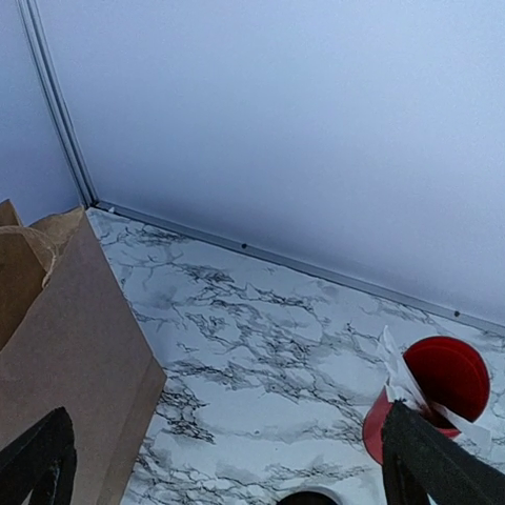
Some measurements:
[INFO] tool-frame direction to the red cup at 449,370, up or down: down
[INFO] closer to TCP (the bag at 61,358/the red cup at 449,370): the bag
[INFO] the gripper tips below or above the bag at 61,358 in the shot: below
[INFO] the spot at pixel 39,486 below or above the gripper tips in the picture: below
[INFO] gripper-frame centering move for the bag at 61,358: 12.2 cm to the left and 9.2 cm down
